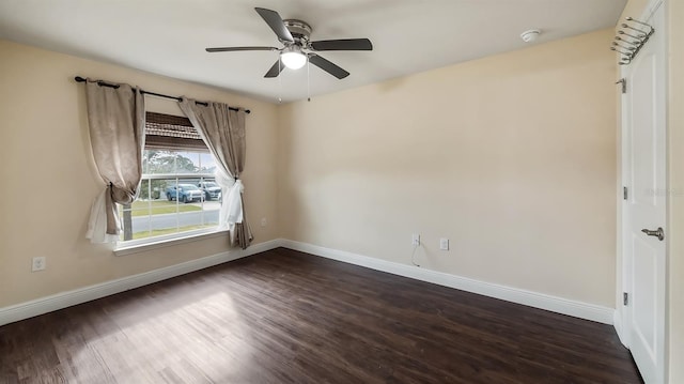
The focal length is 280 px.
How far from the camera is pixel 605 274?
225 centimetres

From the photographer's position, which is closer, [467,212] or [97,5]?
[97,5]

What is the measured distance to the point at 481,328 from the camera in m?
2.20

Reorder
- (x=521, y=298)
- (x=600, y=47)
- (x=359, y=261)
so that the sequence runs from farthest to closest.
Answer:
(x=359, y=261) → (x=521, y=298) → (x=600, y=47)

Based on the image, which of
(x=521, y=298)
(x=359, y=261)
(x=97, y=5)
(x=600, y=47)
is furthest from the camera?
(x=359, y=261)

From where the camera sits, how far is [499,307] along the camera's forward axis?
8.36 feet

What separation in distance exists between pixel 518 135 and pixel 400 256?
5.90ft

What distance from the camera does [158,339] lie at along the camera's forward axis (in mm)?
2084

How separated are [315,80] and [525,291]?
3.15m

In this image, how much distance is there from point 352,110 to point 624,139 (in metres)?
2.66

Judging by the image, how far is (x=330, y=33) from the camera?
2.25 meters

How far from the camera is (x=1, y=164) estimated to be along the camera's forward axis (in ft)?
7.55

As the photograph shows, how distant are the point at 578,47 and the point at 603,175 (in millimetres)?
1068

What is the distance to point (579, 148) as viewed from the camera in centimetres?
229

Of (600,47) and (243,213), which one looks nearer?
(600,47)

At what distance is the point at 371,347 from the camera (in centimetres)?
198

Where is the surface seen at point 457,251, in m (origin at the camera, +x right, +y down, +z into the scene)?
(1.24, 0.64, 2.96)

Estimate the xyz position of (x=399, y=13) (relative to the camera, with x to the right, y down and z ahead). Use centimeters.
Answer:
(41, -127, 197)

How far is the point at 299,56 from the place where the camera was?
6.80 feet

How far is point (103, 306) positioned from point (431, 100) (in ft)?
12.7

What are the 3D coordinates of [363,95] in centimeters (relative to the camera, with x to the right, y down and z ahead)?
(28, -124, 359)

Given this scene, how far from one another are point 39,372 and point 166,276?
1591mm
